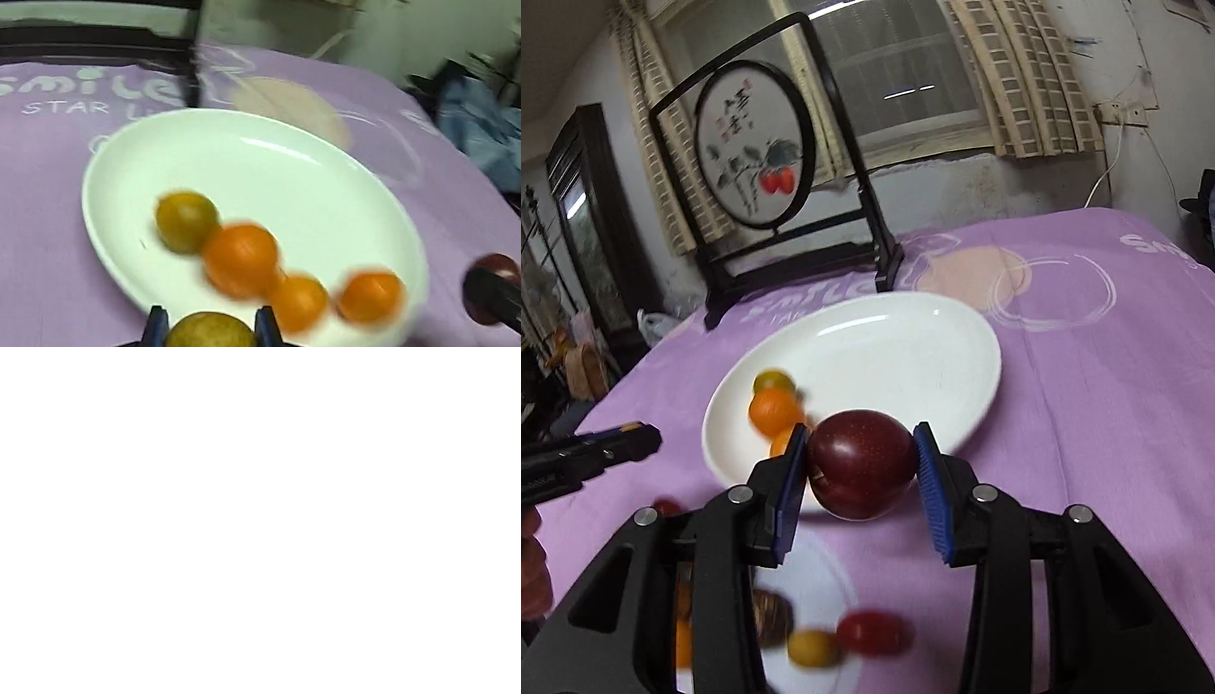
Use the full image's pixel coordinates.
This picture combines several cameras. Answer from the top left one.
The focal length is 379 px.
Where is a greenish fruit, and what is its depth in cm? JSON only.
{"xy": [186, 221], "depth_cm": 22.5}
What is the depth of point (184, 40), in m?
0.423
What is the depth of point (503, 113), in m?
1.010
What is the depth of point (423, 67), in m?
1.212
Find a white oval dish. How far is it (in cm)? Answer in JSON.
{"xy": [241, 162], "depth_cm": 33.6}
